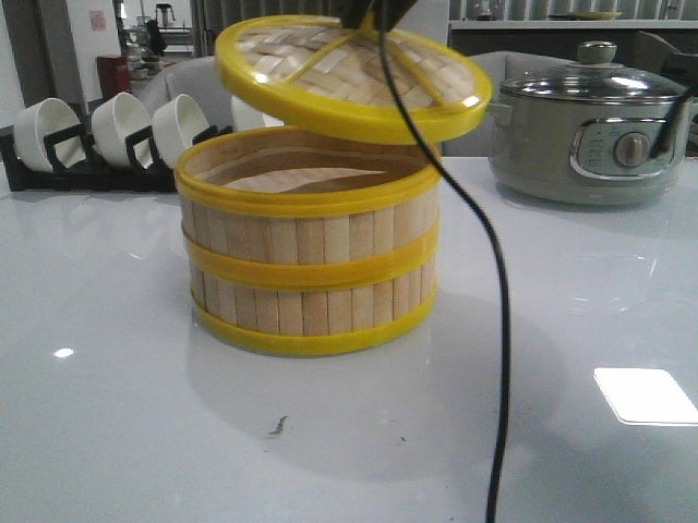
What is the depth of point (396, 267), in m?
0.396
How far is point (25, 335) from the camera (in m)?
0.435
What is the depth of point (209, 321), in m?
0.423
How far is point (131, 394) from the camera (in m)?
0.367
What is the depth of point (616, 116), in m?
0.625
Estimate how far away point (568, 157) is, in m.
0.656
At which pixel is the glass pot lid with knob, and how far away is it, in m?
(596, 74), 0.701 m
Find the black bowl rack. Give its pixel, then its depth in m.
(72, 161), 0.849 m
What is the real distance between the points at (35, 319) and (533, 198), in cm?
59.2
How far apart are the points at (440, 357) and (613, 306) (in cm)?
18.0
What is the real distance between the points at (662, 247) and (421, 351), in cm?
34.6
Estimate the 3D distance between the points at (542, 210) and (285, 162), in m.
0.360
